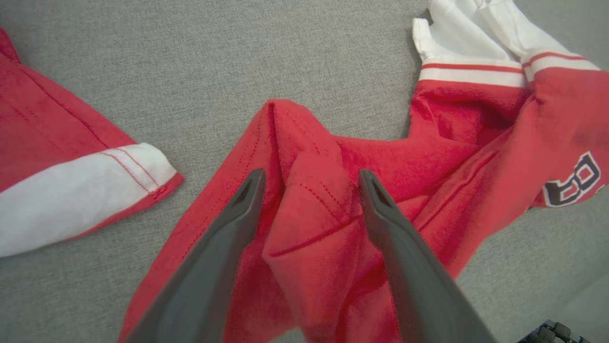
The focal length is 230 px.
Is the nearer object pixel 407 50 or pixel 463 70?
pixel 463 70

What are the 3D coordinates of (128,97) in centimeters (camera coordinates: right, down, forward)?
(-11.2, -4.2, 14.4)

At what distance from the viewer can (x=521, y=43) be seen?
0.161m

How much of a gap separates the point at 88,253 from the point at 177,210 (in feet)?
0.169

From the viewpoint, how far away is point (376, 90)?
17.4 centimetres

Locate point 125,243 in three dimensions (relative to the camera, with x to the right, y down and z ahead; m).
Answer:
(-0.100, 0.045, 0.126)

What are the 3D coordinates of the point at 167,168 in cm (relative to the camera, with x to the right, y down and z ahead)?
(-7.4, 0.2, 12.4)

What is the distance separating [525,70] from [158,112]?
0.249 meters

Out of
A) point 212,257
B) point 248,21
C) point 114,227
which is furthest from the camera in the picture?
point 248,21

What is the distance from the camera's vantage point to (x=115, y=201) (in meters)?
0.114

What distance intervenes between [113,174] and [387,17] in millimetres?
228

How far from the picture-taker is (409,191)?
5.79 inches

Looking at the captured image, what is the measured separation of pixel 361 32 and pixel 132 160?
0.610 feet

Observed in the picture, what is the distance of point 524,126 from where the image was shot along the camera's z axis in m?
0.134

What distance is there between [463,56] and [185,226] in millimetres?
222

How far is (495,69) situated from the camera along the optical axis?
160 mm

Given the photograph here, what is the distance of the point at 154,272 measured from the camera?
0.121m

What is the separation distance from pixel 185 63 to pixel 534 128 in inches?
8.95

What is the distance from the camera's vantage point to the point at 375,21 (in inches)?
7.60

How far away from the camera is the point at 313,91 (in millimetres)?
165

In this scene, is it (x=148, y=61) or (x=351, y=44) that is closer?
(x=148, y=61)

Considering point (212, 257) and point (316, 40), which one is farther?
point (316, 40)

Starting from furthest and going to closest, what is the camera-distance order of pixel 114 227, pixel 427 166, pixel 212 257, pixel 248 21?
1. pixel 248 21
2. pixel 427 166
3. pixel 114 227
4. pixel 212 257
